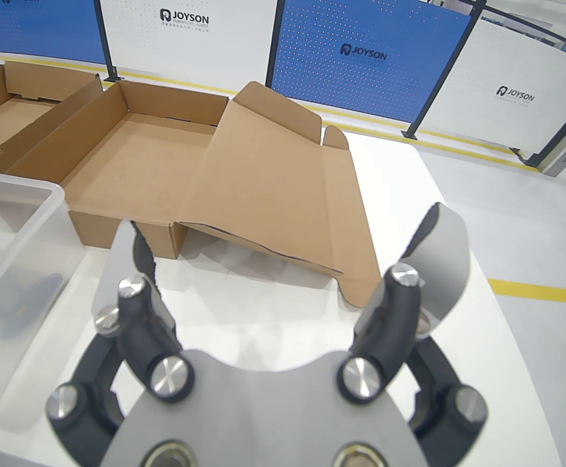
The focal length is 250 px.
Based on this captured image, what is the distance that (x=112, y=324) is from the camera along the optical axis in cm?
7.7

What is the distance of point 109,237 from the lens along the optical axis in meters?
0.280

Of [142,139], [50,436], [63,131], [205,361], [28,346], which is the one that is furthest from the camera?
[142,139]

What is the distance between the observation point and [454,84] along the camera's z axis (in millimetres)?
2071

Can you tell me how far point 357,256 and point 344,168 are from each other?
0.199m

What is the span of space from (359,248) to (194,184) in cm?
24.0

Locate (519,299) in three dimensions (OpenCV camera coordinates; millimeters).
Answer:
(1251, 354, 1361)

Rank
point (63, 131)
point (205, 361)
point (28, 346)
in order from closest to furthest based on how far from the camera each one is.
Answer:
point (205, 361) < point (28, 346) < point (63, 131)

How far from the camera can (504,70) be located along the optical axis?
1.932m

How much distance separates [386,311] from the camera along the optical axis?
7.7cm

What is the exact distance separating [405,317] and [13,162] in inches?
18.53

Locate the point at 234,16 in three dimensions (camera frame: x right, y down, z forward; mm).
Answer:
(-377, -1731, 1793)

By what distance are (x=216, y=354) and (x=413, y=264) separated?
22.9 cm

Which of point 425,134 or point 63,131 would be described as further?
point 425,134

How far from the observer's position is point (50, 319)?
23.7 cm

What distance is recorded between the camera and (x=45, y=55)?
6.608 feet

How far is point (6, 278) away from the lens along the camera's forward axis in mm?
178

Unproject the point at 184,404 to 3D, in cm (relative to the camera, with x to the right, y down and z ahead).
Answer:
(-2.2, 3.8, 5.7)

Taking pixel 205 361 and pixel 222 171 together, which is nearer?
pixel 205 361

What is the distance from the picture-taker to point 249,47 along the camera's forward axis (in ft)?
6.477

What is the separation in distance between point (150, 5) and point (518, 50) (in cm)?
297.7

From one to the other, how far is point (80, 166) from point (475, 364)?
1.951 feet

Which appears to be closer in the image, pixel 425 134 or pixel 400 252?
pixel 400 252
